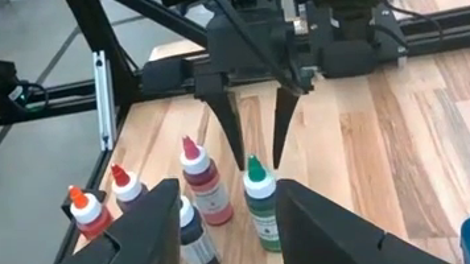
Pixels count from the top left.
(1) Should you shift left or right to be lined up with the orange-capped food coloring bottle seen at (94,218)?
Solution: Left
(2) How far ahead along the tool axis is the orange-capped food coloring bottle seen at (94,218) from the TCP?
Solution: 26.7 centimeters
